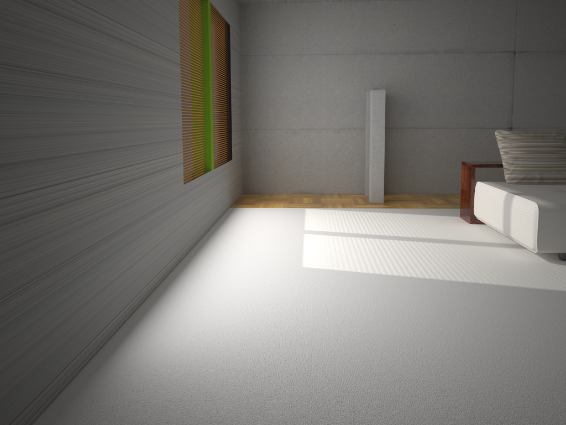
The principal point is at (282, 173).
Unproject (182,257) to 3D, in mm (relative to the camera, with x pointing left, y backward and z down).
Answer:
(906, -4410, 759)

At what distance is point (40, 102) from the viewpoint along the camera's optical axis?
2086 millimetres

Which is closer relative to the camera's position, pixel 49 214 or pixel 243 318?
pixel 49 214

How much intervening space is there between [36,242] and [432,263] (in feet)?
10.7

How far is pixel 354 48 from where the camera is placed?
8.01 m

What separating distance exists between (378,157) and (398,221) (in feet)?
4.88

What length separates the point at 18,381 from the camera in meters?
1.93

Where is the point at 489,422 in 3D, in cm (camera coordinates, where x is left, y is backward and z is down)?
(-85, -202, 103)

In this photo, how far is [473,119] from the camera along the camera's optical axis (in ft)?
26.3

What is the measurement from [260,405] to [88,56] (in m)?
1.90

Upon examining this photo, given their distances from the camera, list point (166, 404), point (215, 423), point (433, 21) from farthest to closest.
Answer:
point (433, 21), point (166, 404), point (215, 423)

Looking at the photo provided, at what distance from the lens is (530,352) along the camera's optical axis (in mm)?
2627

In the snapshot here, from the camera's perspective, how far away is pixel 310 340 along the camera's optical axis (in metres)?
2.78

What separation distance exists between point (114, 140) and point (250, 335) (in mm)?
1389

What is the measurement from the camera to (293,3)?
26.2 ft

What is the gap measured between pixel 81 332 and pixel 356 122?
6.32 m

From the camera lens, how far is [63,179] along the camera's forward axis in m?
2.28

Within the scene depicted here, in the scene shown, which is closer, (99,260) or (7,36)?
(7,36)

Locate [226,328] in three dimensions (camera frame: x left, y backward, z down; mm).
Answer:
(338, -2941, 936)

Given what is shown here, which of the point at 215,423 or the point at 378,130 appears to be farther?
the point at 378,130

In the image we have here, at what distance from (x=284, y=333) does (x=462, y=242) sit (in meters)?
2.77

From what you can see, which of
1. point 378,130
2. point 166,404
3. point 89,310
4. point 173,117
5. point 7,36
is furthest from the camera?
point 378,130

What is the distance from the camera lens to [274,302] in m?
3.35
